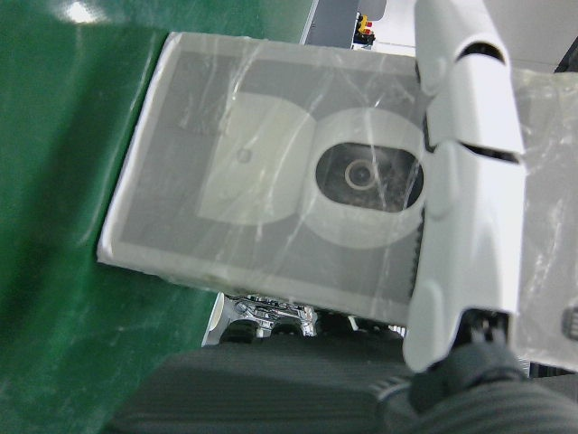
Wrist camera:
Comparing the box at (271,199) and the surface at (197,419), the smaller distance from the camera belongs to the surface at (197,419).
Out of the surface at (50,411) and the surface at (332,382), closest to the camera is the surface at (332,382).
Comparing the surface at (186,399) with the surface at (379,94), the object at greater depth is the surface at (379,94).
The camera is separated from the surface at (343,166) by thirteen centimetres.
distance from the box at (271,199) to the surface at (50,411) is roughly ten centimetres
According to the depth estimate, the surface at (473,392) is seven centimetres from the camera.
